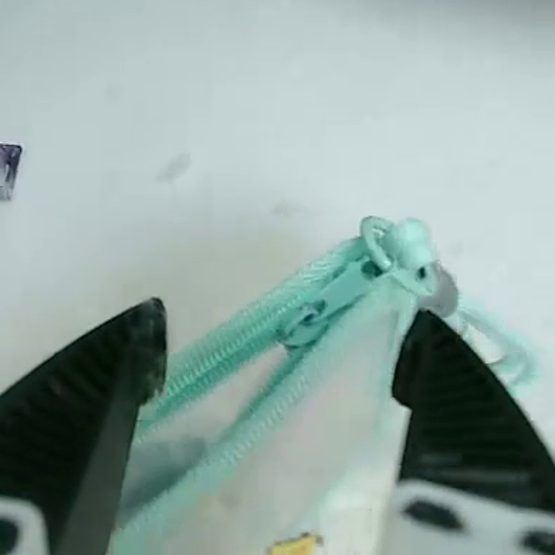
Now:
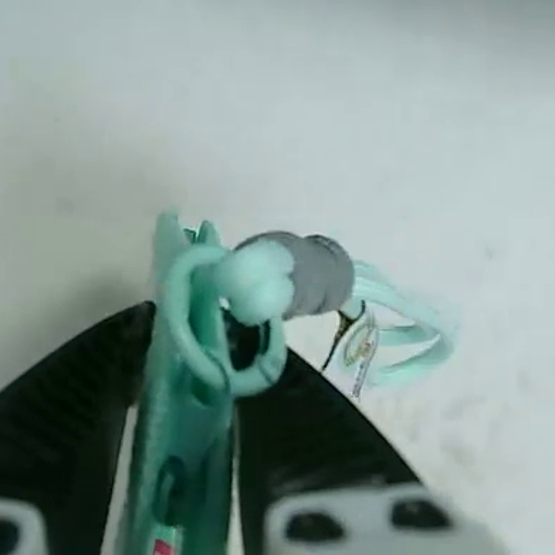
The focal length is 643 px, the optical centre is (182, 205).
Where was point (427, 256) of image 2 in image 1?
out of view
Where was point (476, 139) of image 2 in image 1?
out of view
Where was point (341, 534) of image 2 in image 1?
on the gripper
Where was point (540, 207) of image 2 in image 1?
out of view
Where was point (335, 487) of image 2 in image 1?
on the gripper
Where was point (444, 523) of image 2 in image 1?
on the gripper
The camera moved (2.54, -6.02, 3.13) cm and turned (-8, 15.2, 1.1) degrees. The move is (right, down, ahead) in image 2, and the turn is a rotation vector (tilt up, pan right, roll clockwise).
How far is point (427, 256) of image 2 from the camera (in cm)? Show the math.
Same point in image 1: out of view, so can't triangulate
Estimated depth ≈ 31.8 cm
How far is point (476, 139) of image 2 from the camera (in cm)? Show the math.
Same point in image 1: out of view, so can't triangulate
Estimated depth ≈ 33.2 cm
